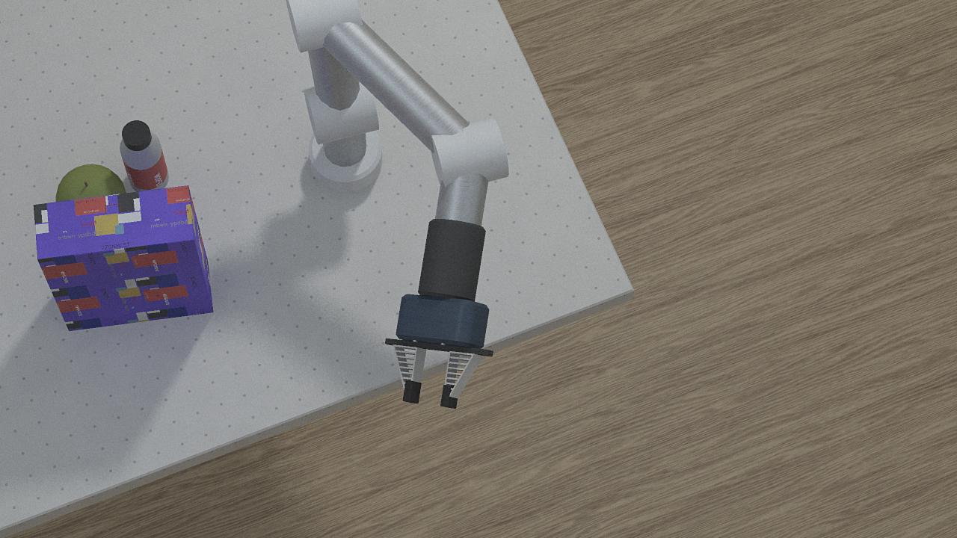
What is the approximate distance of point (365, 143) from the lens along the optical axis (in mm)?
2375

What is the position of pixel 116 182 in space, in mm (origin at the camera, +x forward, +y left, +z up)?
(2349, 389, 93)

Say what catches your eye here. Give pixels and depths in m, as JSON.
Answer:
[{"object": "bottle", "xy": [143, 158], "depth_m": 2.328}]

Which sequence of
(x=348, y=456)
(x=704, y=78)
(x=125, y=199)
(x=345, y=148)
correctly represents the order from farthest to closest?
1. (x=704, y=78)
2. (x=348, y=456)
3. (x=345, y=148)
4. (x=125, y=199)

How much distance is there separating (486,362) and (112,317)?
3.618 ft

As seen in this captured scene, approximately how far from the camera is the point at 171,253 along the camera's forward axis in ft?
7.20

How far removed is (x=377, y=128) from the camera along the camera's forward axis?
2.31 m

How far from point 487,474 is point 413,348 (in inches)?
44.18

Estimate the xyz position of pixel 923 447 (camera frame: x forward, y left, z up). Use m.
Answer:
(3.305, -0.672, -0.270)

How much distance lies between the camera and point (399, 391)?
3.33m

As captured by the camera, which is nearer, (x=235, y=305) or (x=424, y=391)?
(x=235, y=305)

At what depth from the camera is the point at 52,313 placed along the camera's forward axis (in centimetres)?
235.1

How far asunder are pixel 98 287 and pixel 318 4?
0.37 meters

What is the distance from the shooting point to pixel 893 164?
137.28 inches

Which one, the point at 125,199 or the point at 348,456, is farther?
the point at 348,456

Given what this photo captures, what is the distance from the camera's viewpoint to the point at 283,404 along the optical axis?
7.596 ft

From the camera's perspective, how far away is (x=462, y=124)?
7.158ft

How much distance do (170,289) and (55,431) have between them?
19.5 centimetres
